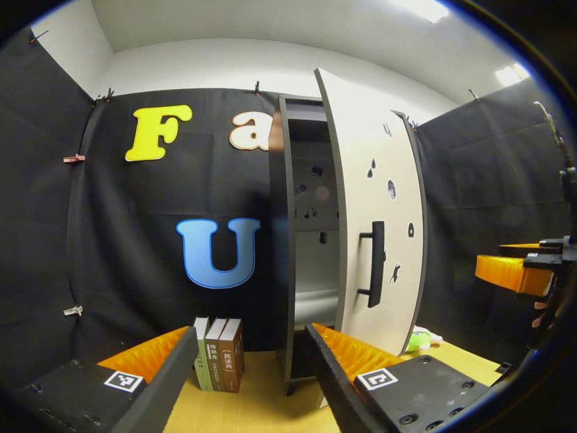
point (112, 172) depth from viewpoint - 675 millimetres
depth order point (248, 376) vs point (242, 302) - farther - Point (242, 302)
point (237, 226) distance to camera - 869 millimetres
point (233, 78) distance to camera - 923 millimetres
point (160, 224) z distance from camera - 752 millimetres
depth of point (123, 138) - 697 millimetres
